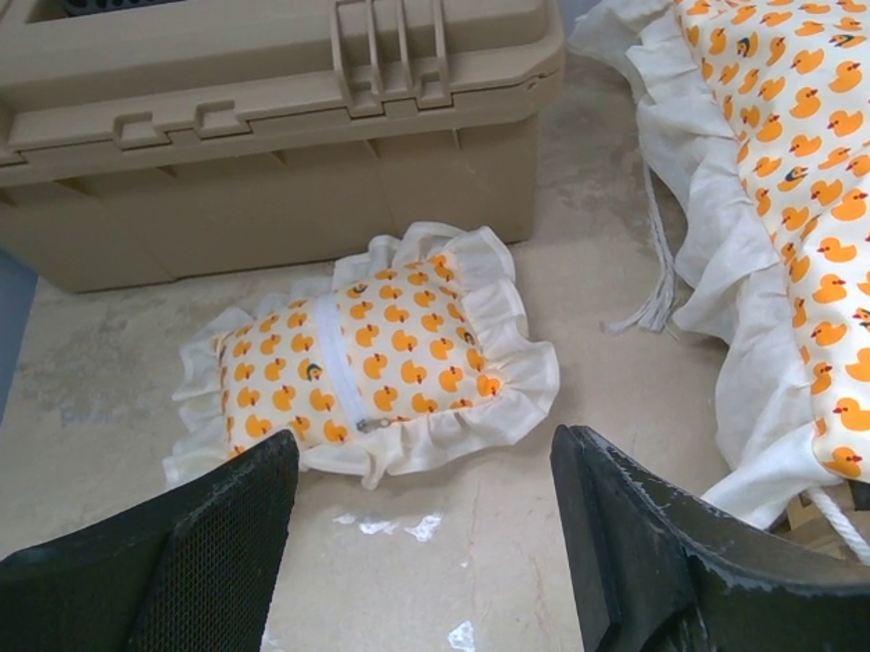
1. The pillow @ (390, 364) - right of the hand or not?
No
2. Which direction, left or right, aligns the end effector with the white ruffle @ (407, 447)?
left
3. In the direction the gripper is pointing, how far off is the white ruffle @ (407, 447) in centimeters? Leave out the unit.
11.6
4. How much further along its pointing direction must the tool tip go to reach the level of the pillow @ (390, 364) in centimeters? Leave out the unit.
16.2
